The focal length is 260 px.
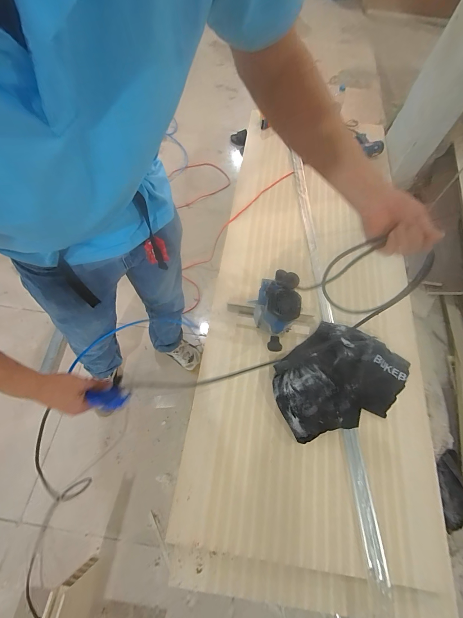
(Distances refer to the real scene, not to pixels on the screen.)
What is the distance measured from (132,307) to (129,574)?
41.62 inches

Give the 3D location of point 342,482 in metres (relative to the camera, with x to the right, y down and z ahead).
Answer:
(0.356, 0.554, 0.843)

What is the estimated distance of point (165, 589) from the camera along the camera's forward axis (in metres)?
0.919

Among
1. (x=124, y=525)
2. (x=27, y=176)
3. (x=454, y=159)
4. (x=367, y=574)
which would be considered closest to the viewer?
(x=27, y=176)

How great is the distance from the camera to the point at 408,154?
1.379 m

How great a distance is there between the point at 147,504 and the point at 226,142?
87.84 inches

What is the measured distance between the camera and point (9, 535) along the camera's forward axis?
1.000 meters

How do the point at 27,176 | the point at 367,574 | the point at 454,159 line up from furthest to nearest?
1. the point at 454,159
2. the point at 367,574
3. the point at 27,176

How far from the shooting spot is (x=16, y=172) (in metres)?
0.226

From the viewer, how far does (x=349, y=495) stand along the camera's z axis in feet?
2.724

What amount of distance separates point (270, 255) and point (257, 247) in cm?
7.4

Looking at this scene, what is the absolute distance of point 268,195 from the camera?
4.566 feet

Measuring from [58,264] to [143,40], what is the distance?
1.278ft

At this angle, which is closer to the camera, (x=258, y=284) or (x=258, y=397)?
(x=258, y=397)

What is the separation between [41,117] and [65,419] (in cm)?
120.3

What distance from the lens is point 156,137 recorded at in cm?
29.3

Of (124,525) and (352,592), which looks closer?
(352,592)

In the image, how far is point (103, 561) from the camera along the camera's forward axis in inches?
37.12

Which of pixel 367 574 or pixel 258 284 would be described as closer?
pixel 367 574

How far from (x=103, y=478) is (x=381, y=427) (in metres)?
1.065

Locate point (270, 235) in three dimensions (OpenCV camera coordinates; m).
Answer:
(0.193, -0.360, 1.291)

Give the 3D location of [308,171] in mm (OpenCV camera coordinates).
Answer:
(441, -790, 1512)

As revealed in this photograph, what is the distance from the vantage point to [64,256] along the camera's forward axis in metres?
0.481
